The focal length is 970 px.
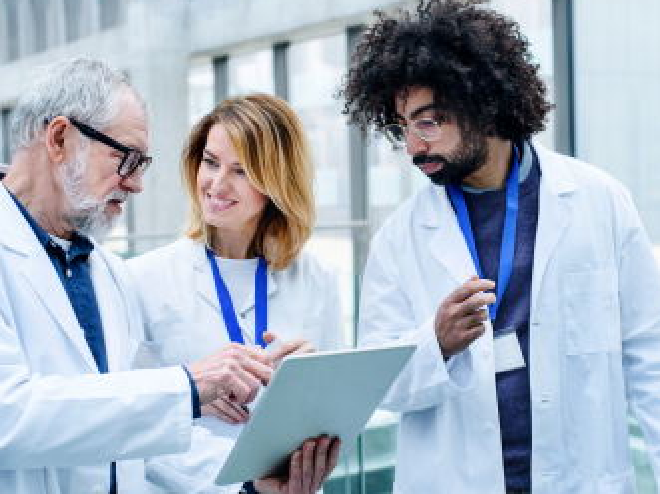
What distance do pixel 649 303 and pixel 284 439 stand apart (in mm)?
880

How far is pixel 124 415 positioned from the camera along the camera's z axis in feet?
5.00

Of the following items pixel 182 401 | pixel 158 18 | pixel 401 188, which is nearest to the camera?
pixel 182 401

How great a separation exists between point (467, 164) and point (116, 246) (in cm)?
774

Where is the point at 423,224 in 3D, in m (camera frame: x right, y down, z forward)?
(0.21, -0.05, 2.15)

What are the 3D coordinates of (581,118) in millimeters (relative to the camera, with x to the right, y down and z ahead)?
(1743, -892, 6676)

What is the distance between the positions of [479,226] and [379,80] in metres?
0.44

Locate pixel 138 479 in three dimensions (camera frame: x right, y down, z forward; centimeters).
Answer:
(-35, 43, 180)

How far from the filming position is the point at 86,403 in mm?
1505

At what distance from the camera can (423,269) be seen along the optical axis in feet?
7.00

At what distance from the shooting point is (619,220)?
207 cm

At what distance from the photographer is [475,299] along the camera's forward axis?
1.83 m

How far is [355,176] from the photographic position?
8.77 meters

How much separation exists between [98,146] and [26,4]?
49.7 ft

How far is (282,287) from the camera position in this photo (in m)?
2.18

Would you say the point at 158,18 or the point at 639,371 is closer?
the point at 639,371

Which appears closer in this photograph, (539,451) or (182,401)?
(182,401)

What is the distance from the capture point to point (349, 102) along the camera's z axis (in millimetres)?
2432

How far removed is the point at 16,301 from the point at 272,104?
2.56 ft

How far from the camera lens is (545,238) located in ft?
6.64

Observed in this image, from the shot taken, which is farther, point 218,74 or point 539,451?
point 218,74

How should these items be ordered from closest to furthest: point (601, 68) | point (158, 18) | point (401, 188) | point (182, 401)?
point (182, 401) → point (601, 68) → point (401, 188) → point (158, 18)

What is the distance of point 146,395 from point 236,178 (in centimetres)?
71
